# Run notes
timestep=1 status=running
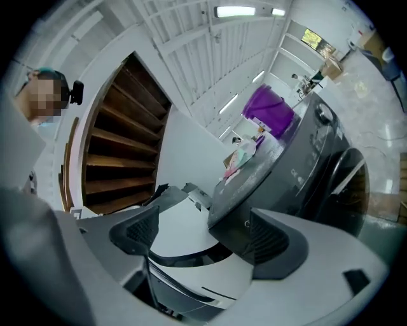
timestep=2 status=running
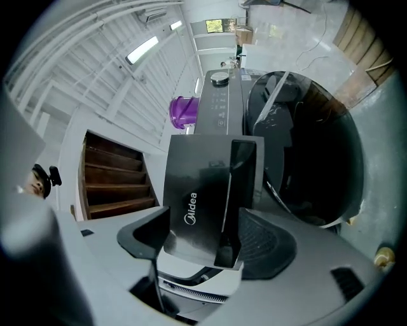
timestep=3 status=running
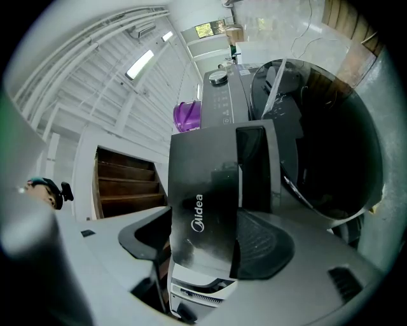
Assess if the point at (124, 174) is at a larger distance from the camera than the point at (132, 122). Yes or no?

No

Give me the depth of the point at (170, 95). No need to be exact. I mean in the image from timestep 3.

267 centimeters

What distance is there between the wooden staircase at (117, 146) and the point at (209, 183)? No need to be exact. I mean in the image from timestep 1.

140 centimeters

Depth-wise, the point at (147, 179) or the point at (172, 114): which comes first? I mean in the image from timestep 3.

The point at (147, 179)

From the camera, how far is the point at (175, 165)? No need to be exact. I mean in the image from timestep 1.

166 centimeters

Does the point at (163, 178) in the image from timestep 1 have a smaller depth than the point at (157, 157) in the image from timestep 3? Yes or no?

Yes

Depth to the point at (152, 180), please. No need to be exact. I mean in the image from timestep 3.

189 centimeters

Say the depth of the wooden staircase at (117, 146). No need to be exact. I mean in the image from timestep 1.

91 centimeters

